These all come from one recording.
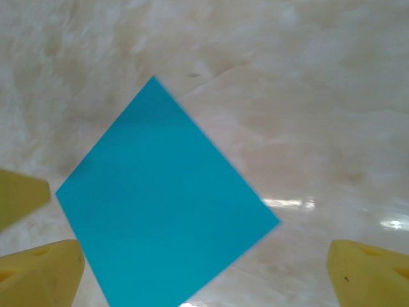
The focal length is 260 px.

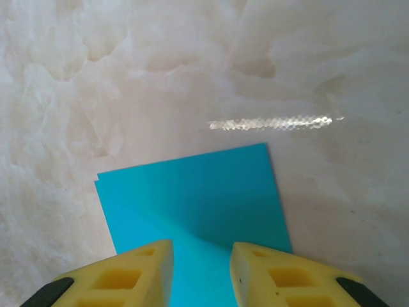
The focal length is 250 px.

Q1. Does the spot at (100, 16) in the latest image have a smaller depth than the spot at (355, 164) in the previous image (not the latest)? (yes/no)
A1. yes

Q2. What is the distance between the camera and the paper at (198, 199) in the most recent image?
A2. roughly 9.6cm

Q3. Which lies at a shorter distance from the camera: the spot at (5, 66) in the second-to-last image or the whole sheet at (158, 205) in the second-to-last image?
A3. the whole sheet at (158, 205) in the second-to-last image

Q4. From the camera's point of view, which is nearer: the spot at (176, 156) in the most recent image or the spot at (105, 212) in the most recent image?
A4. the spot at (176, 156) in the most recent image

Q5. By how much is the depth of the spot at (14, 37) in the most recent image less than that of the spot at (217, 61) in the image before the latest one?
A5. 8.5cm

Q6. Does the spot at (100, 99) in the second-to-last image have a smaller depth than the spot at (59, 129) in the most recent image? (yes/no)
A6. no

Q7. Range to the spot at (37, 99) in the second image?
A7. roughly 14.6cm

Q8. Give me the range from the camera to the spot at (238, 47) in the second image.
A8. roughly 7.6cm

